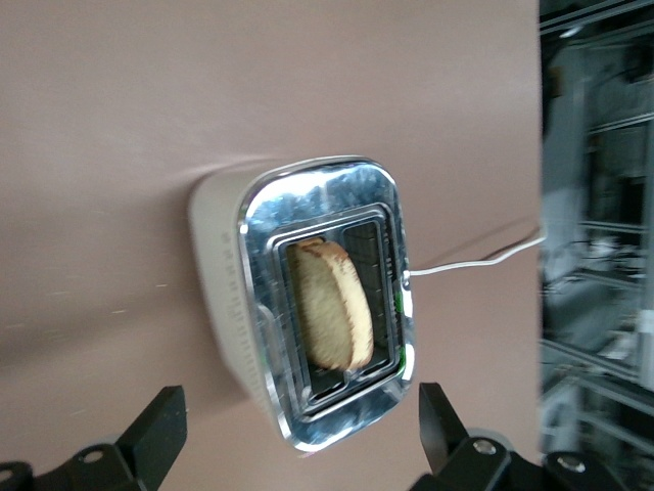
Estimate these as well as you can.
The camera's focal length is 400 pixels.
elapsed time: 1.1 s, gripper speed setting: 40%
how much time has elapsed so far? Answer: 1.1 s have elapsed.
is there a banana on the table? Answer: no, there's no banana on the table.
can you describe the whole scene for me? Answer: a white toaster with a shiny metal top sits on a pinkish-tan surface, with a slice of bread in one of its slots and a white cord running off to the side. two black gripper fingers poke in at the bottom of the view. off to the right, past the edge of the surface, there's a blurry area with metal framing.
In this picture, the bread at pixel <329, 303> is left of the gripper or right? Answer: Right.
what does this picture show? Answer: it shows a slice of bread sitting in a white and chrome toaster on a tan surface, seen from above a black gripper.
